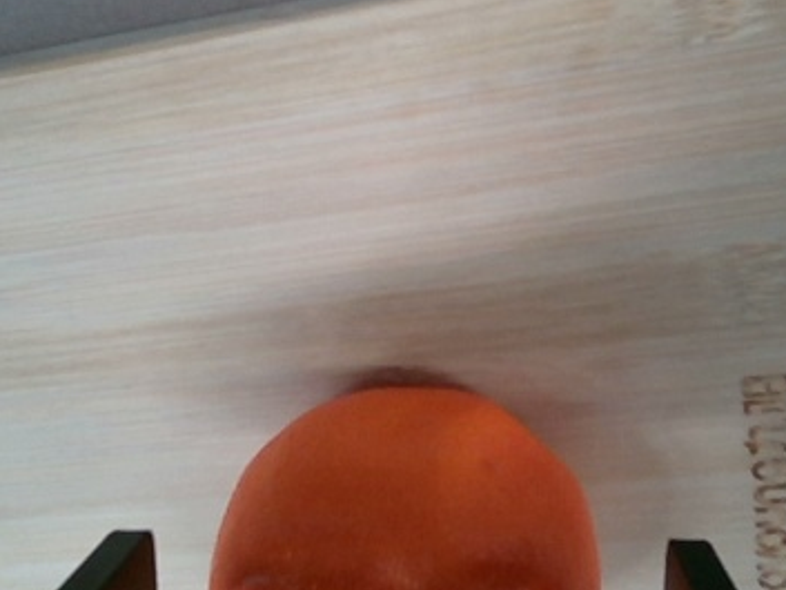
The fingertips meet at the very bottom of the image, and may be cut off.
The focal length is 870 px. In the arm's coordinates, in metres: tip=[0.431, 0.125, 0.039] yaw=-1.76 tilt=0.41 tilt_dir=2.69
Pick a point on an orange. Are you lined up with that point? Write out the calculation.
Orange: at (406, 575)
Spot straight below the gripper: (411, 585)
Error right in the image ~ 0.003 m
Error up in the image ~ 0.022 m
Image right, in the arm's axes = (cos(yaw), sin(yaw)) = (cos(-1.76), sin(-1.76)) = (-0.188, -0.982)
Image up, in the arm's axes = (-sin(yaw), cos(yaw)) = (0.982, -0.188)
Move = error right * image right + error up * image up = 0.003 * (-0.188, -0.982) + 0.022 * (0.982, -0.188) = (0.021, -0.007) m
Target = tip + move = (0.431, 0.125) + (0.021, -0.007) = (0.452, 0.118) m
Length of the move = sqrt(0.021**2 + (-0.007)**2) = 0.022 m
Lined up (within 0.02 m)? 0.022 >= 0.02, so no
